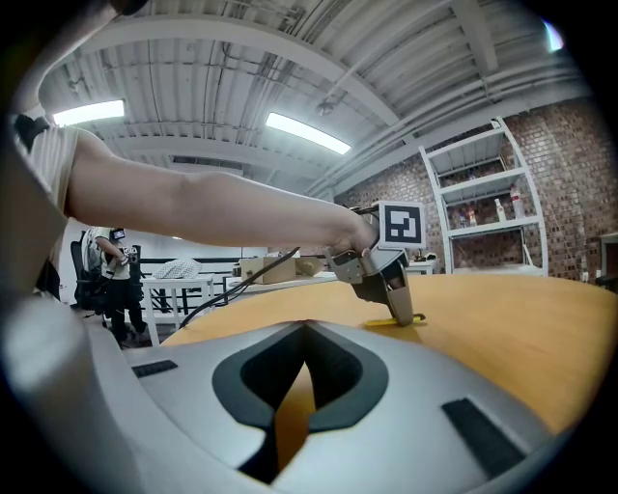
Checking: how far is the spot at pixel 325,111 from my camera right now? Round it. Reply in plain English.
The camera is 4 ft from the spot at pixel 325,111.

Estimate the distance between the camera and the spot at pixel 313,172. Round it. Reply in plain English.
The spot at pixel 313,172 sits about 9 ft away.

Straight-line distance, the cutter near 385,322 to the spot at pixel 325,111? Round it. Reply in plain English.
My estimate is 6 ft.

i need the depth for the spot at pixel 351,139
Round it. Reply in plain English.
About 7 ft.

